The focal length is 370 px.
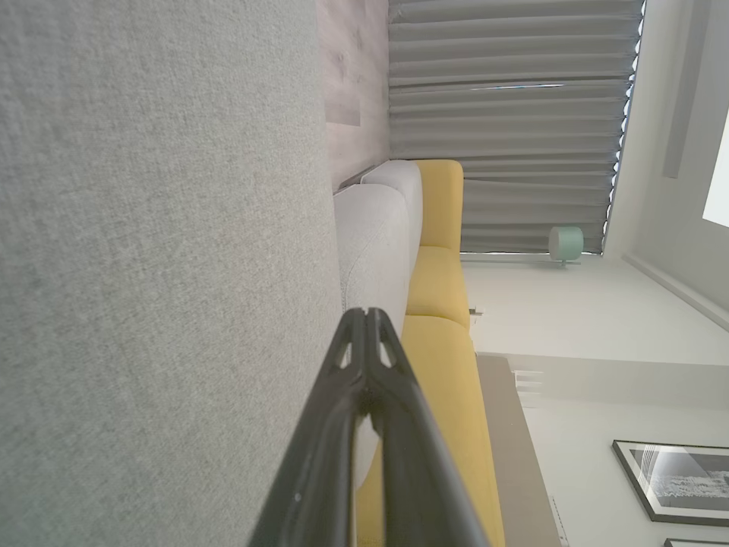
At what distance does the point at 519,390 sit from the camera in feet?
6.489

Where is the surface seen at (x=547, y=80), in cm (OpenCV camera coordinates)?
(154.7, -163.3, 316.9)

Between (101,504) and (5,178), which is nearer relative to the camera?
(5,178)

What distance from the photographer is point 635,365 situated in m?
1.874

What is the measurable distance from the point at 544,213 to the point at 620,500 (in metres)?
2.654

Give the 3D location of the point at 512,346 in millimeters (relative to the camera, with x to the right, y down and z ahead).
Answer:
(826, 411, 2065)

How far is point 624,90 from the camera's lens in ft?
10.141

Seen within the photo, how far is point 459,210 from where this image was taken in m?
2.862

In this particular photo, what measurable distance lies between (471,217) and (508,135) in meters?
0.785

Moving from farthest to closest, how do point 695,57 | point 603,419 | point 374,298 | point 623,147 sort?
point 623,147 > point 695,57 > point 603,419 > point 374,298

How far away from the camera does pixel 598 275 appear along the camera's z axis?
3059mm

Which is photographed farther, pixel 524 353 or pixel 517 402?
pixel 524 353

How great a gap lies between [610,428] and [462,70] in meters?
2.950

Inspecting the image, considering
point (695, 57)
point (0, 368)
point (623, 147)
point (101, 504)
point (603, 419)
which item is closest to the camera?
point (0, 368)

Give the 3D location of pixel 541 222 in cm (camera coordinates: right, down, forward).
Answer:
(168.8, -48.7, 355.8)

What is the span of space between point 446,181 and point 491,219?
1.075m

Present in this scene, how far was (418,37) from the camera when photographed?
323.7 cm

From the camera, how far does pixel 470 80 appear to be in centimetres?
328.0

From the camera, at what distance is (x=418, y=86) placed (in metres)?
3.364

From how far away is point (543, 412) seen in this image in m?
1.933

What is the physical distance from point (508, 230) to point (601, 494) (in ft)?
8.480

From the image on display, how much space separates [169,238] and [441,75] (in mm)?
3669
